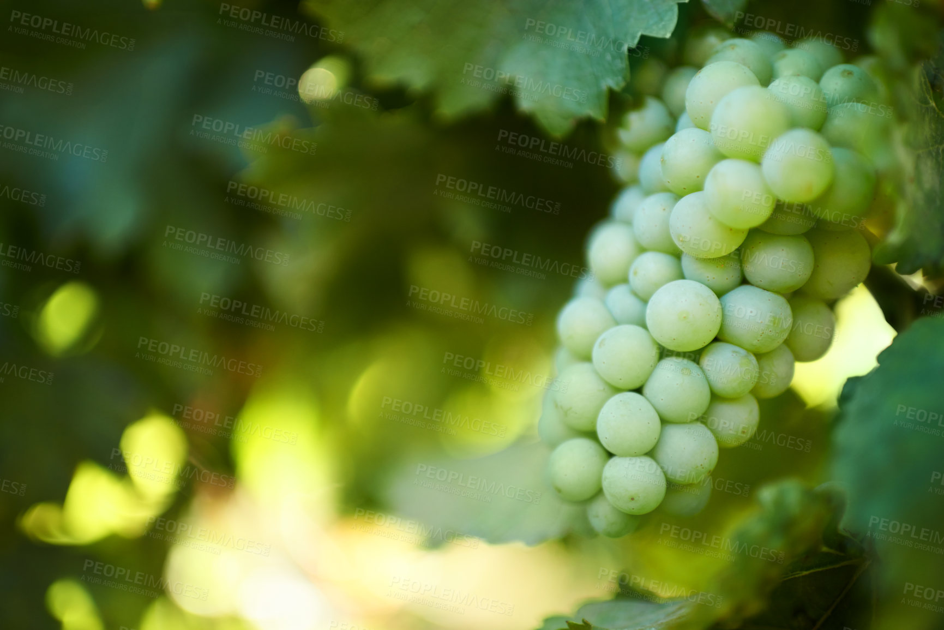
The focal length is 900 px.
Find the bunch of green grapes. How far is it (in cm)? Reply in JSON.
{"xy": [713, 270], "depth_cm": 20.2}
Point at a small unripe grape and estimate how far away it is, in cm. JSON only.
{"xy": [747, 122], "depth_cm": 18.4}
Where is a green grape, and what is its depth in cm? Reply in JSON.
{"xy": [846, 192], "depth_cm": 18.3}
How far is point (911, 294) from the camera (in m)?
0.211
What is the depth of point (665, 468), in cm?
20.6
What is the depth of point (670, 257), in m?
0.210
